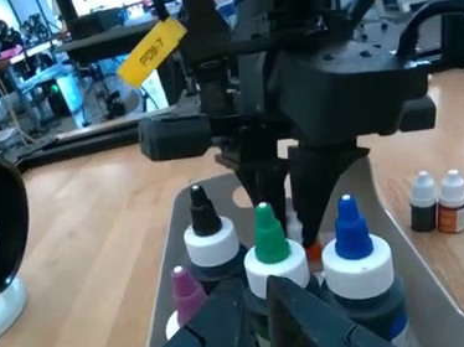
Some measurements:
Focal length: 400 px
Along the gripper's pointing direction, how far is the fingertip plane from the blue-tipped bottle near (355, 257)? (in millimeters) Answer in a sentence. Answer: Along the gripper's pointing direction, the blue-tipped bottle near (355, 257) lies ahead of the fingertips by 58 mm.
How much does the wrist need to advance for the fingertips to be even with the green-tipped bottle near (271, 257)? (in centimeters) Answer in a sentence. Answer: The approach-axis offset between the TCP and the green-tipped bottle near (271, 257) is 6.3 cm.
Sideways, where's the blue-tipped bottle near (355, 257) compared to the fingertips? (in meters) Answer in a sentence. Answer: Taken left-right from the claw, the blue-tipped bottle near (355, 257) is located 0.049 m to the right.
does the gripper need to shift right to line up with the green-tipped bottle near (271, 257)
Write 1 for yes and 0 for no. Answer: 1
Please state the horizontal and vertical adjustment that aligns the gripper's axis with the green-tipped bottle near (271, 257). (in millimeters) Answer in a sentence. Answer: In the gripper's frame, pointing the fingers straight at the green-tipped bottle near (271, 257) calls for a shift of 15 mm to the right and 21 mm down.
